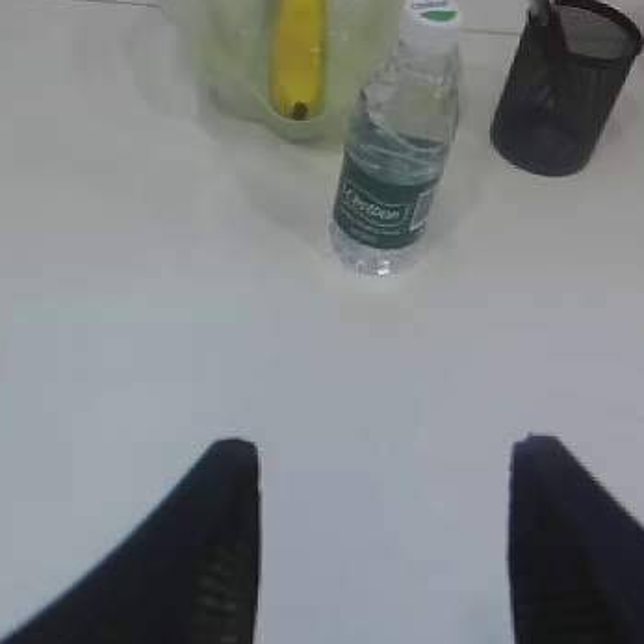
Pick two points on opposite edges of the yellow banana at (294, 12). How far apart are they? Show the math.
True span: about 3.1 cm
Edge pixels: (278, 12), (323, 14)
Span in pixels = sqrt((323 - 278)^2 + (14 - 12)^2) = 45 px
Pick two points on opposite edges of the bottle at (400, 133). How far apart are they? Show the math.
True span: about 5.6 cm
Edge pixels: (351, 119), (447, 148)
Span in pixels = sqrt((447 - 351)^2 + (148 - 119)^2) = 100 px
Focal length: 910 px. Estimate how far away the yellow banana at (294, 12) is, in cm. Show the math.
Depth = focal length * true span / span in pixels = 910 * 3.1 / 45 = 62.7 cm
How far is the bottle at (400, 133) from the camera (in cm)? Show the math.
Depth = focal length * true span / span in pixels = 910 * 5.6 / 100 = 51.0 cm
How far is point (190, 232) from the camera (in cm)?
57.2
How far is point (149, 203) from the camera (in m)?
0.584
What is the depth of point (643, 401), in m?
0.541
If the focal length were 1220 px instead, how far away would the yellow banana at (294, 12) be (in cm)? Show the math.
Depth = focal length * true span / span in pixels = 1220 * 3.1 / 45 = 84.0 cm
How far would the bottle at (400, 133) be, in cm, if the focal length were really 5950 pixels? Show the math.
Depth = focal length * true span / span in pixels = 5950 * 5.6 / 100 = 333.2 cm
